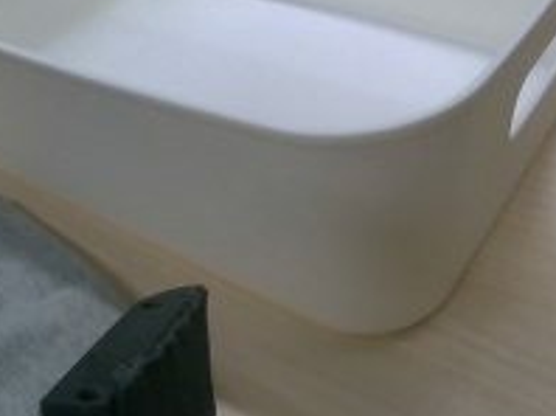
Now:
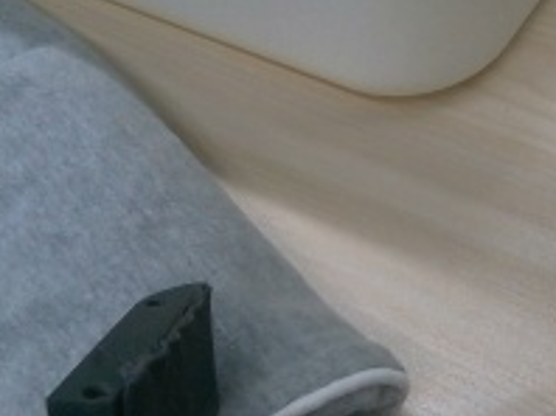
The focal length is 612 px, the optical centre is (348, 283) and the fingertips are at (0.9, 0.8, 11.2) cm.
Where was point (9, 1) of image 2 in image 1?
[40, 239]
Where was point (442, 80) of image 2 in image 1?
[400, 320]
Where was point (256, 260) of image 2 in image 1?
out of view
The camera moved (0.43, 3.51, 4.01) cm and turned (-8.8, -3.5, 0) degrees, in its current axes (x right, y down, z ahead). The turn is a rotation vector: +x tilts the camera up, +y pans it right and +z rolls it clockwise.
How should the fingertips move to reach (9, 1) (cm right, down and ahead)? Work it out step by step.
In image 1: (40, 239)
Lens distortion: small
Corrected for the turn = (40, 239) rotated by (8.8, 3.5, 0) degrees = (79, 145)
Parallax in y = 145 − 1 = 144 px
Pixels from centre = 145 − 283 = -138 px
Depth = (focal length × move down − pixels from centre × move ahead) ÷ parallax = (612 × 3.51 − (-138) × 4.01) ÷ 144 = (2148.12 − (-553.38)) ÷ 144 = 2701.5 ÷ 144 = 18.8 cm
Right of the camera ≈ -10.5 cm
Down from the camera ≈ -8.8 cm
Offset = (right, down, depth) − fingertips = (-10.5, -8.8, 18.8) − (0.9, 0.8, 11.2) = (-11.4, -9.6, 7.6) cm
Between the fingers? no
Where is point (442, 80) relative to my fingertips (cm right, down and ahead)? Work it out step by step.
In image 1: (400, 320)
Lens distortion: small
Corrected for the turn = (400, 320) rotated by (8.8, 3.5, 0) degrees = (438, 226)
Parallax in y = 226 − 80 = 146 px
Pixels from centre = 226 − 283 = -57 px
Depth = (focal length × move down − pixels from centre × move ahead) ÷ parallax = (612 × 3.51 − (-57) × 4.01) ÷ 146 = (2148.12 − (-228.57)) ÷ 146 = 2376.69 ÷ 146 = 16.3 cm
Right of the camera = (x − centre x) × depth ÷ focal length = (442 − 348) × 16.3 ÷ 612 = 2.5 cm
Down from the camera = (y − centre y) × depth ÷ focal length = (80 − 283) × 16.3 ÷ 612 = -5.4 cm
Offset = (right, down, depth) − fingertips = (2.5, -5.4, 16.3) − (0.9, 0.8, 11.2) = (1.6, -6.2, 5.1) cm
Between the fingers? no
